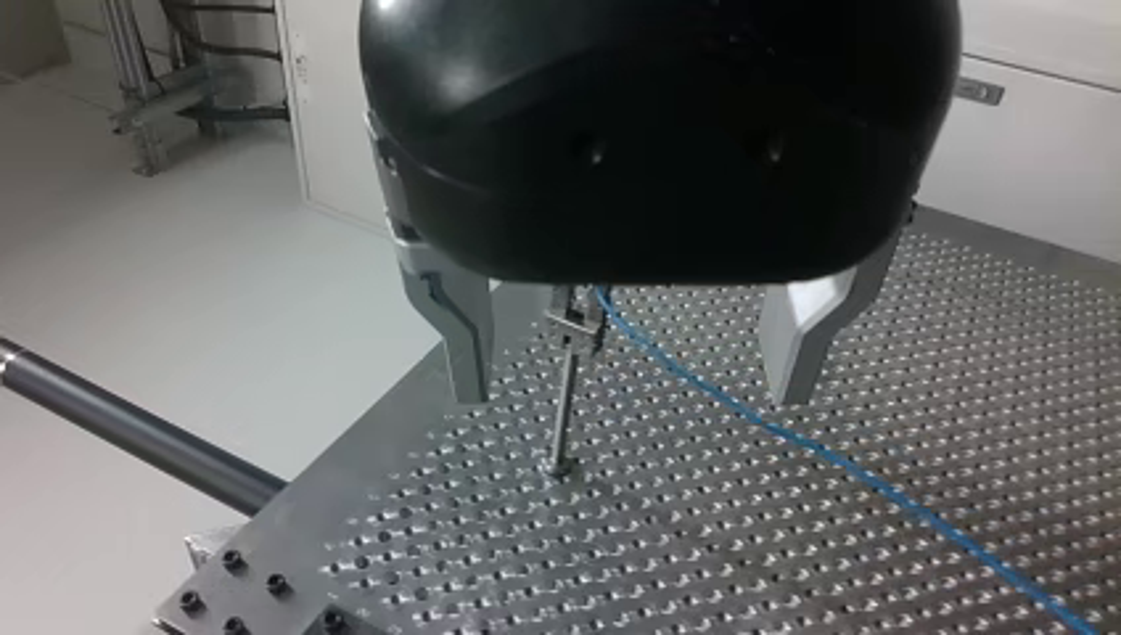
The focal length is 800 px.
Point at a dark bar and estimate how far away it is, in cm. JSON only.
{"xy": [165, 445], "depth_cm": 53.7}
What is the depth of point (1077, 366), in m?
0.654
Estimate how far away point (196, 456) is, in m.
0.531
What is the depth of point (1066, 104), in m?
1.106
